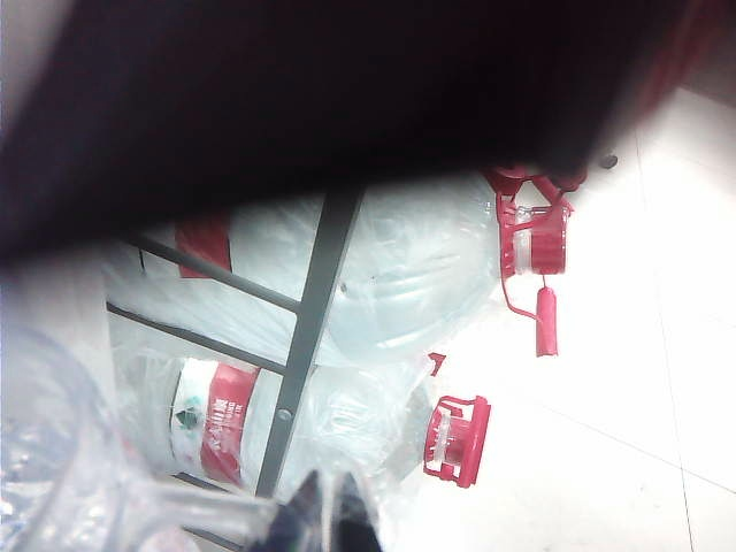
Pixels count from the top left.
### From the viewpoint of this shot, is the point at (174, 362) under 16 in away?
Nope.

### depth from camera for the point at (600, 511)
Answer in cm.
Somewhere near 85.2 cm.

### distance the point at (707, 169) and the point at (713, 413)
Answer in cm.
About 119.1 cm apart.

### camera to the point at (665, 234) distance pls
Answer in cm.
Estimated at 151.6 cm.

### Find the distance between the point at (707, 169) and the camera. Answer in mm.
Maybe 1906 mm.

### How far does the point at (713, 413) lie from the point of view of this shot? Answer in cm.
I'd say 106.6 cm.

